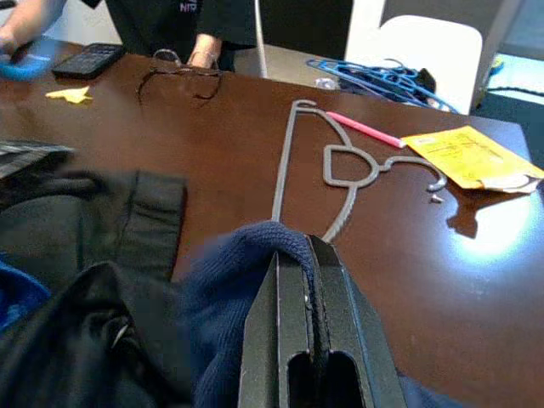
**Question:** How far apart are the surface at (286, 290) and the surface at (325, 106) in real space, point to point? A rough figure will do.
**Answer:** Around 51 centimetres

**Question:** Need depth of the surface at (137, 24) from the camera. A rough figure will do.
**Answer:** Around 86 centimetres

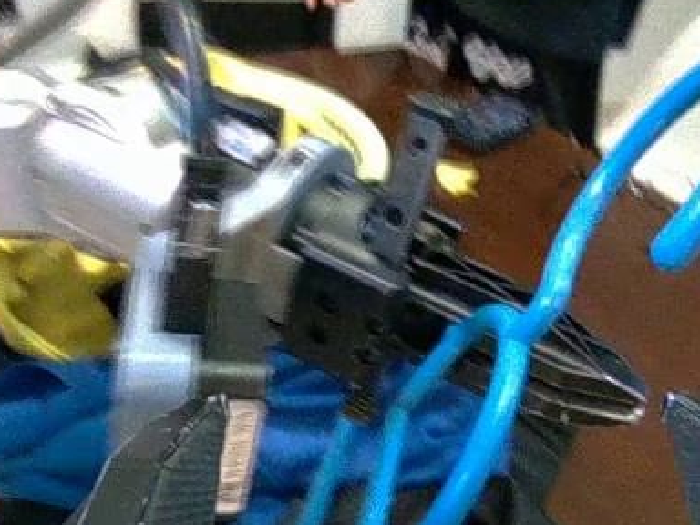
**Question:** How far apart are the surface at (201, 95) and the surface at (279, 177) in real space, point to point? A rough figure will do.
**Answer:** Around 3 centimetres

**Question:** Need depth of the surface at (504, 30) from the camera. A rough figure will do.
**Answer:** Around 99 centimetres

